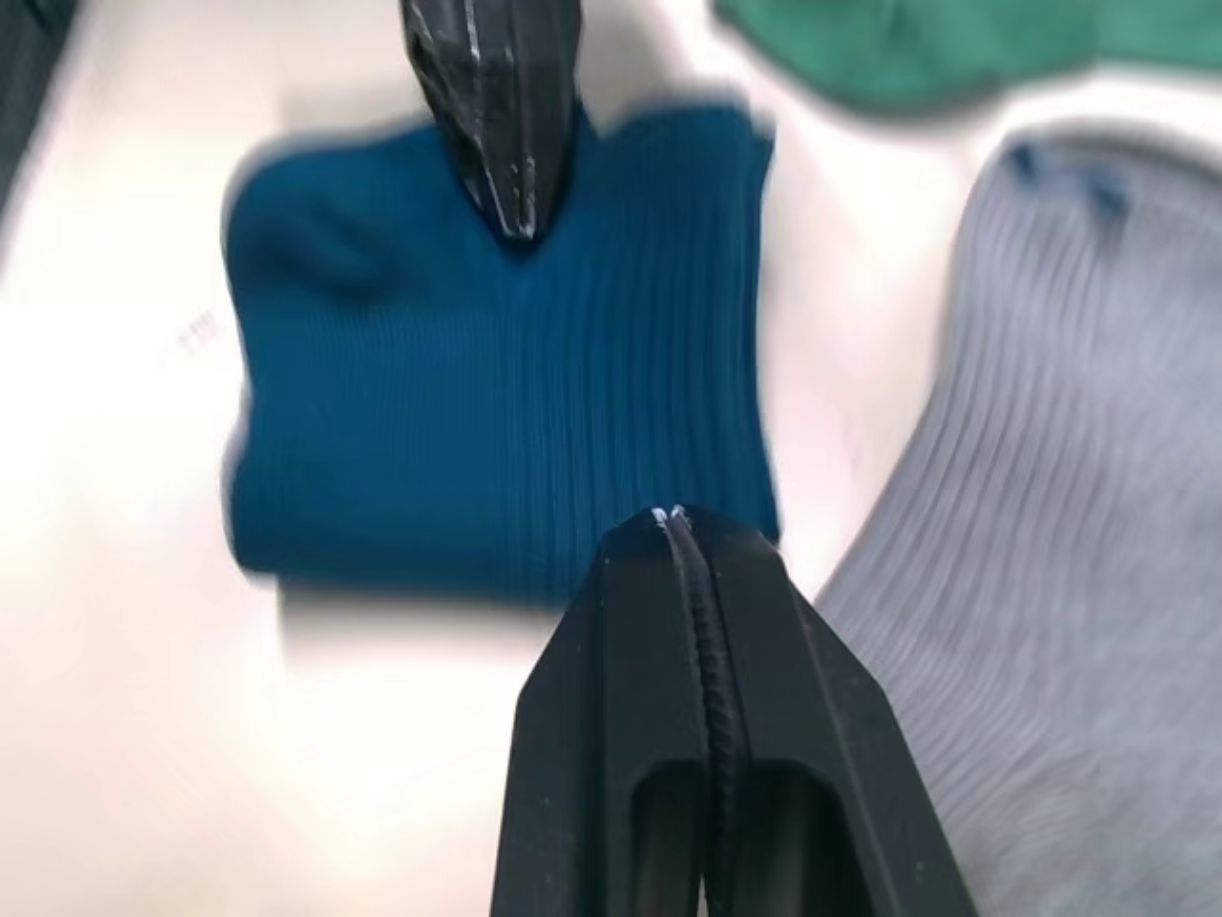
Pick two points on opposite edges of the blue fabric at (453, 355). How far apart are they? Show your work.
Actual size: about 9.0 cm
Edge pixels: (246, 359), (754, 351)
Apparent size = sqrt((754 - 246)^2 + (359 - 351)^2) = 508 px
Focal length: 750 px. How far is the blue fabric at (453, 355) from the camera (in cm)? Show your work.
Depth = focal length * actual size / apparent size = 750 * 9.0 / 508 = 13.3 cm
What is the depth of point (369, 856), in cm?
10.2
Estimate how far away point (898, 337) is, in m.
0.15
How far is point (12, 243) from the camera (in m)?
0.16
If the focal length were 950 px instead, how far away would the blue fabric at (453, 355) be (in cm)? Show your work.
Depth = focal length * actual size / apparent size = 950 * 9.0 / 508 = 16.8 cm
